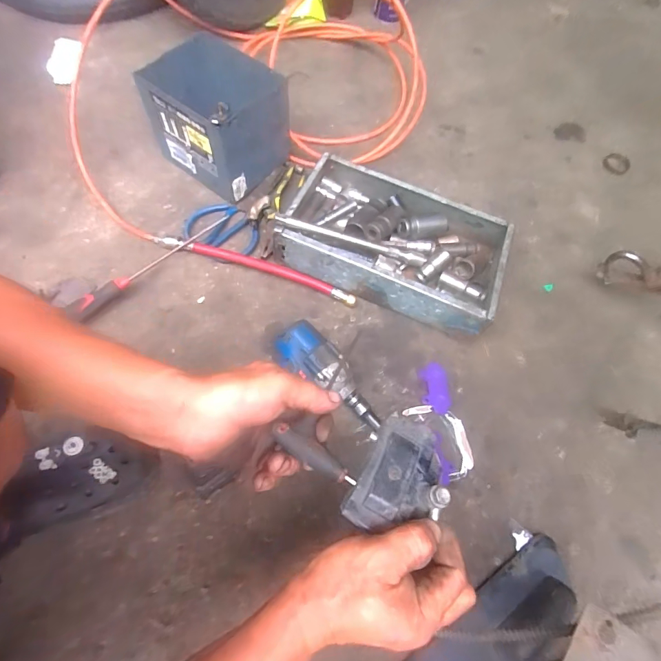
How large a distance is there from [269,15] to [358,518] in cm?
99.5

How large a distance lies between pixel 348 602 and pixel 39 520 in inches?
13.99

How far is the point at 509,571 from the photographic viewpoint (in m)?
0.480

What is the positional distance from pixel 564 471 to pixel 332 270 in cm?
43.2

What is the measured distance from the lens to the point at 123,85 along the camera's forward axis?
2.586ft

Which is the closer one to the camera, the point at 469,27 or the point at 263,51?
the point at 263,51

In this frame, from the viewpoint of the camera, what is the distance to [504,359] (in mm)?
617

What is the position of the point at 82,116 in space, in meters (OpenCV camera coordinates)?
(-0.454, -0.394, 0.739)

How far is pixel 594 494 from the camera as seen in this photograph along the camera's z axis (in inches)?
21.44

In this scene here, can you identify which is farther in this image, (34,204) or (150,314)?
(34,204)

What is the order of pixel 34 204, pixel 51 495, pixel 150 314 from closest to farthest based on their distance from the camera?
pixel 51 495, pixel 150 314, pixel 34 204

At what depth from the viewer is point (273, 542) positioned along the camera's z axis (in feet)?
1.592

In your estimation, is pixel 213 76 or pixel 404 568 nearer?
pixel 404 568

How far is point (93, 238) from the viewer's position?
64.9 centimetres

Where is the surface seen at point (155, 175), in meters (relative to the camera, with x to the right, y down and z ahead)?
(-0.306, -0.271, 0.703)

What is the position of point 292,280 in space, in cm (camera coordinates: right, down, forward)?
(-6.0, -7.9, 63.4)

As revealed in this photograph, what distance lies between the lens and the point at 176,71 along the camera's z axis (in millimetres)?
652

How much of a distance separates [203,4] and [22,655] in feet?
3.413

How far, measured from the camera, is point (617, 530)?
0.528 m

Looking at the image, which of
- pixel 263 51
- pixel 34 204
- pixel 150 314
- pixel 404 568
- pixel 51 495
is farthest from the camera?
pixel 263 51

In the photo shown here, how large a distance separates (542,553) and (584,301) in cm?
44.7

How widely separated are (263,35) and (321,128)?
0.846ft

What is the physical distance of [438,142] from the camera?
792 millimetres
